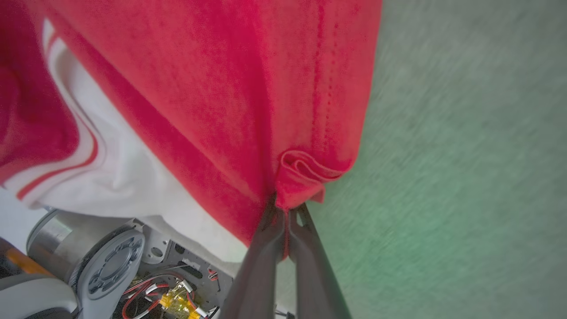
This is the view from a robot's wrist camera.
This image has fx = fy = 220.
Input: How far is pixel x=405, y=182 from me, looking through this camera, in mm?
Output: 97 mm
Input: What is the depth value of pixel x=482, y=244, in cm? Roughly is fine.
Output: 10 cm
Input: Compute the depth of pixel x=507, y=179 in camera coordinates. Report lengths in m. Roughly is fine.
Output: 0.09 m
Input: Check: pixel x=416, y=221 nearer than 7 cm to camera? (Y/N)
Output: N
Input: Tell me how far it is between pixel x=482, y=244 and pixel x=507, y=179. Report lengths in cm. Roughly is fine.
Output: 4 cm
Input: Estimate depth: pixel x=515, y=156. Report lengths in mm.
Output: 81 mm
